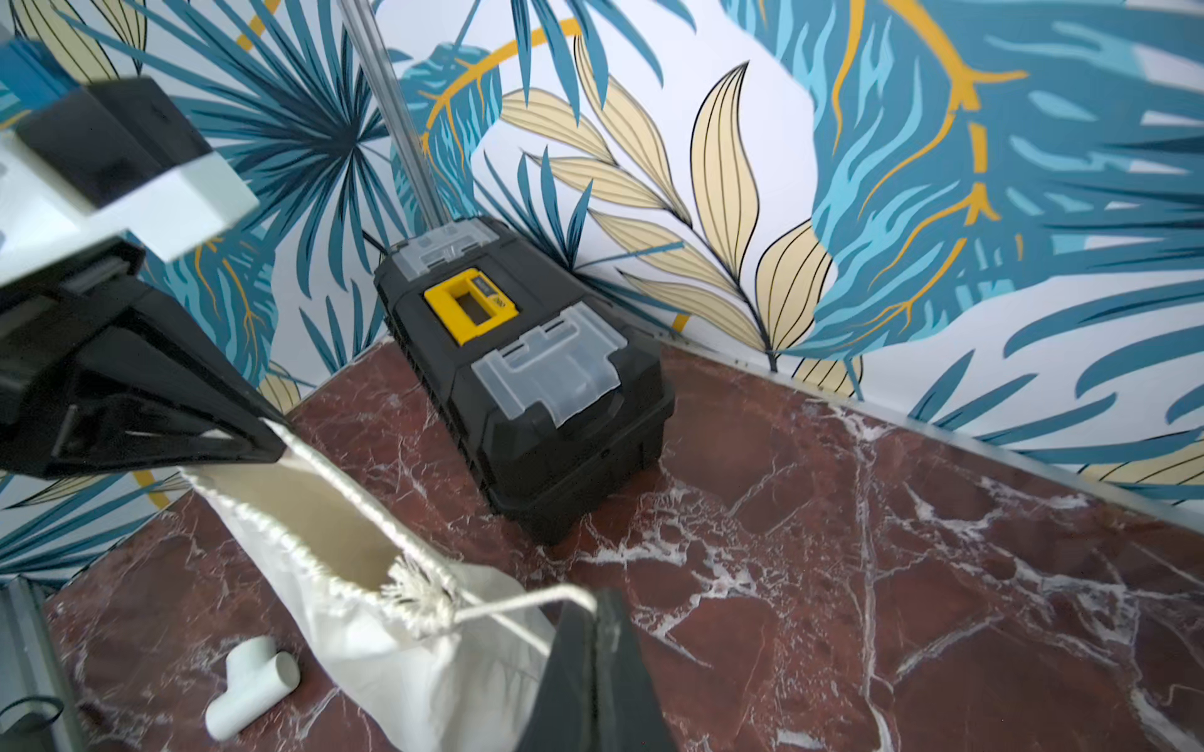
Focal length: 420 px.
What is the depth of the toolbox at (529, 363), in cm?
40.7
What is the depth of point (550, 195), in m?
0.66
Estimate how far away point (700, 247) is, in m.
0.56
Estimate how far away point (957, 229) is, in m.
0.40
